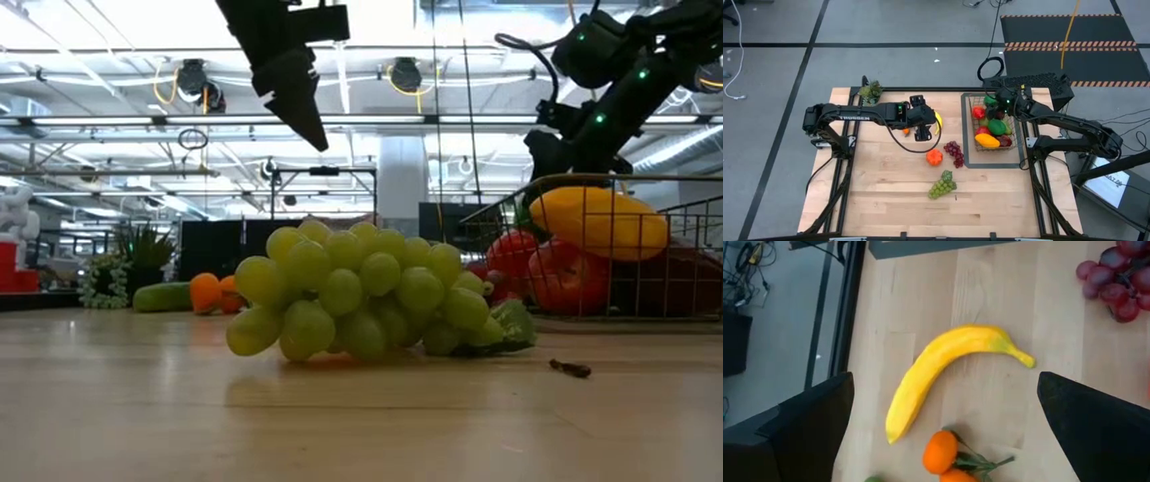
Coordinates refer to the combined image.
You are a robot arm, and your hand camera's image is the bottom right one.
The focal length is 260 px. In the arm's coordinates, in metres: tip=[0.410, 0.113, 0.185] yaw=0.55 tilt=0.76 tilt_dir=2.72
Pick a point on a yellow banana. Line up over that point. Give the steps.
Yellow banana: pixel (940, 366)
Spot straight below the gripper: (1018, 399)
Gap right in the image ~ -0.073 m
Gap up in the image ~ 0.036 m
Image right, in the arm's axes = (cos(yaw), sin(yaw)) = (cos(0.55), sin(0.55)) = (0.853, 0.523)
Image up, in the arm's axes = (-sin(yaw), cos(yaw)) = (-0.523, 0.853)
Move = gap right * image right + gap up * image up = -0.073 * (0.853, 0.523) + 0.036 * (-0.523, 0.853) = (-0.081, -0.007) m
New position = tip + move = (0.410, 0.113) + (-0.081, -0.007) = (0.329, 0.106) m
Distance to move = sqrt((-0.081)**2 + (-0.007)**2) = 0.081 m
Lined up to begin with (within 0.02 m)? 0.081 >= 0.02, so no
